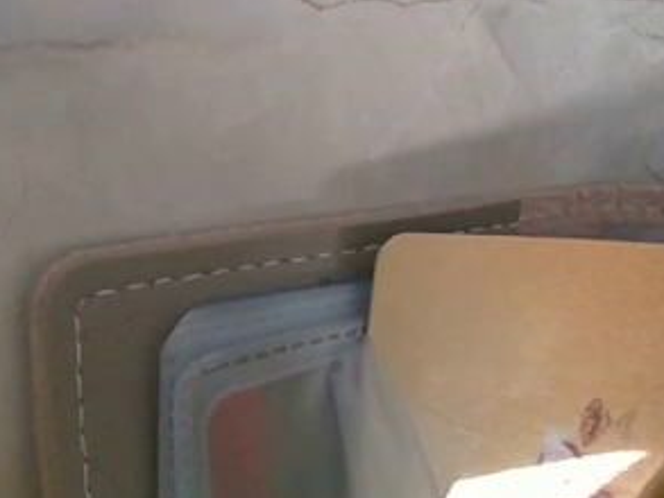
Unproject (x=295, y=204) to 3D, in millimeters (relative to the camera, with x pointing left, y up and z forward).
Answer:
(4, 4, 91)

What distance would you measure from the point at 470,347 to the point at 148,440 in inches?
1.35

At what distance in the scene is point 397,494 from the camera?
3.79 inches

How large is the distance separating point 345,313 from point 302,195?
0.53 inches

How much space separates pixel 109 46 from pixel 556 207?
61 millimetres

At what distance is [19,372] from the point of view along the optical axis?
0.256 feet

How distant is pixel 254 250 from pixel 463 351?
2.4 cm

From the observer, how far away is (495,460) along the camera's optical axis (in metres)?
0.099

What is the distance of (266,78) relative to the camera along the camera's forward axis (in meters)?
0.085

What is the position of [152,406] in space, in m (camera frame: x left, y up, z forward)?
(0.018, -0.016, 0.086)

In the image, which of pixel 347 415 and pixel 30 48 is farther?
pixel 347 415

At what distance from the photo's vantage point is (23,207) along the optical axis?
7.4cm

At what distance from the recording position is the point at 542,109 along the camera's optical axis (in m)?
0.108

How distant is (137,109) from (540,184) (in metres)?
0.055

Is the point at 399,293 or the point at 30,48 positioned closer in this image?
the point at 30,48

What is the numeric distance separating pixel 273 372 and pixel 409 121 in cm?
3.0

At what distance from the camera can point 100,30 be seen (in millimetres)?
74

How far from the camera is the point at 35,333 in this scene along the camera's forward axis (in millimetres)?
78

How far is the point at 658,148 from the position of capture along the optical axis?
0.405 feet

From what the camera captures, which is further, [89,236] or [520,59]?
[520,59]

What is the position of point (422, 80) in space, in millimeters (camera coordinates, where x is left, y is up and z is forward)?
(-9, 18, 96)
